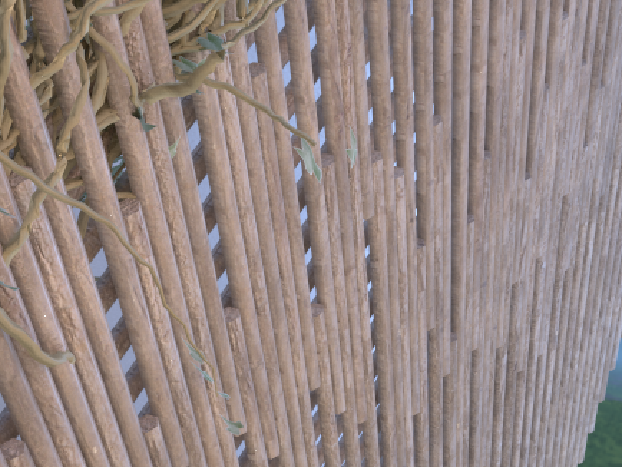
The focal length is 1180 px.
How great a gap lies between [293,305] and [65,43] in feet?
2.52

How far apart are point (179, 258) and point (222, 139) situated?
0.15m

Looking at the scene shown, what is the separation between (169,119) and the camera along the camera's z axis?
5.34 ft

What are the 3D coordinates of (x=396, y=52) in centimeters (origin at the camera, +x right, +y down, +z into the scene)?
(13, -26, 225)

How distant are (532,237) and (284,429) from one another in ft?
4.24

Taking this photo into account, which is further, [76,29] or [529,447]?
[529,447]

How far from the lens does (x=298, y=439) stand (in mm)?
2168

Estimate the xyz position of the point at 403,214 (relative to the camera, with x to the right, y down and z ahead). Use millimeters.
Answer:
(165, -28, 2387)

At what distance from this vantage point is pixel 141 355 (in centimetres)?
166

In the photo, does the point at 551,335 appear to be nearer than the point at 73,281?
No

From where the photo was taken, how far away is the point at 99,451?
1.57 m

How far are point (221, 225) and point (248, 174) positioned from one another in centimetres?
8

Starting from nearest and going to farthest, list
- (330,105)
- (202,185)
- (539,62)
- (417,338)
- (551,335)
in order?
(330,105) < (417,338) < (539,62) < (551,335) < (202,185)

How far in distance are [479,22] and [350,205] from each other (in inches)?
21.2

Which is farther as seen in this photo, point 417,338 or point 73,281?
point 417,338

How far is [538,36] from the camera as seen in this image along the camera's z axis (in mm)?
2895

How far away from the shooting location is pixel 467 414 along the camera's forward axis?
10.1 feet

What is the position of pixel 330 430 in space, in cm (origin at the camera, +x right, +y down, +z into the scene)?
(4, 33, 230)

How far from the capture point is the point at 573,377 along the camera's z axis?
4097 millimetres

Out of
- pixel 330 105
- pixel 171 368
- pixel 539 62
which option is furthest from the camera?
pixel 539 62

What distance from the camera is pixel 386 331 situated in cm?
245

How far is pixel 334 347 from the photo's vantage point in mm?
2234

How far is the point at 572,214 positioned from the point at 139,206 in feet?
6.94
